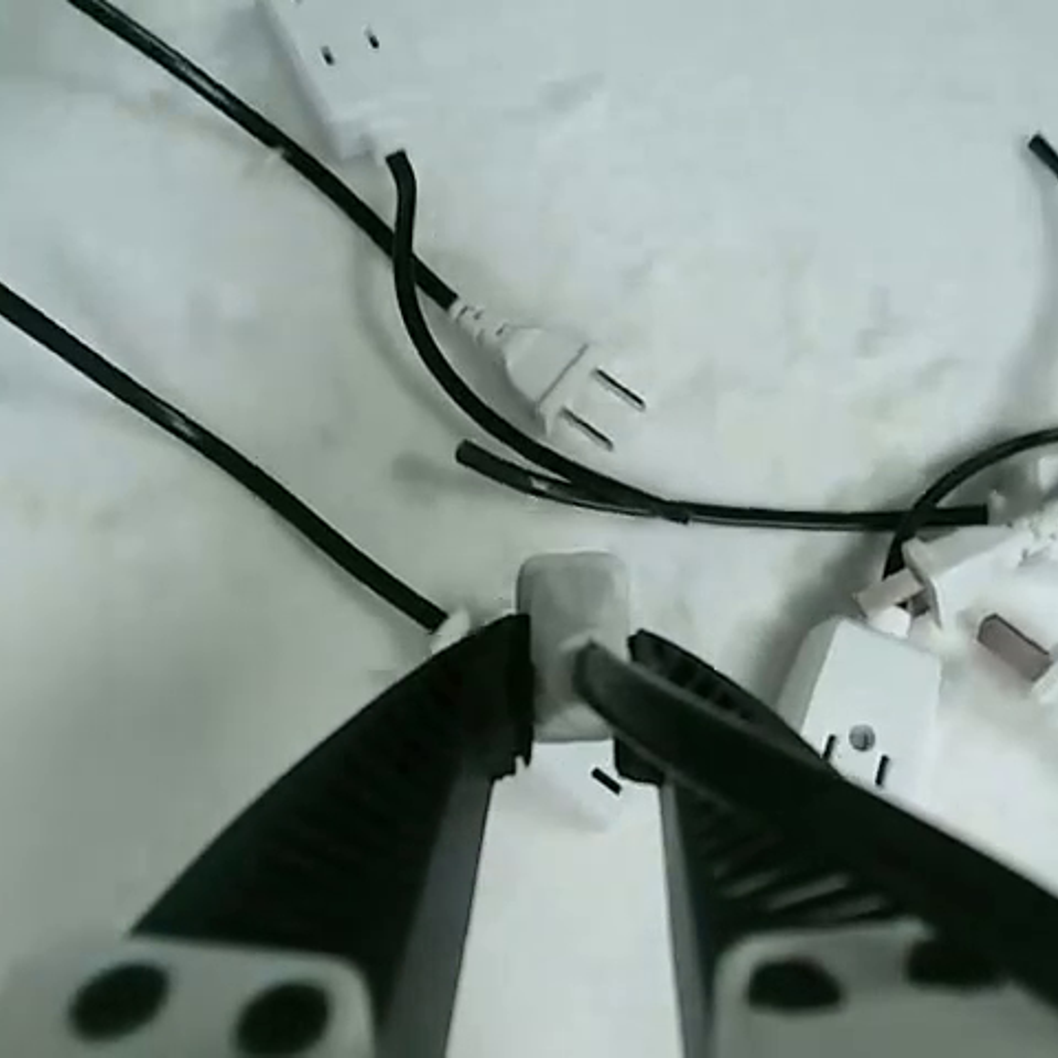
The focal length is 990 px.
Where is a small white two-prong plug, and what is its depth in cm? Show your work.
Position in the image: (560, 373)
Endpoints: (515, 391), (581, 339)
Span in the image = √((581 - 515)² + (391 - 339)²) = 84 px
Actual span ≈ 2.1 cm
Distance = focal length · actual span / span in the image = 990 · 2.1 / 84 = 24.8 cm
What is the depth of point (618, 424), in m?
0.239
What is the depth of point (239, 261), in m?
0.240
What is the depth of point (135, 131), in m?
0.246
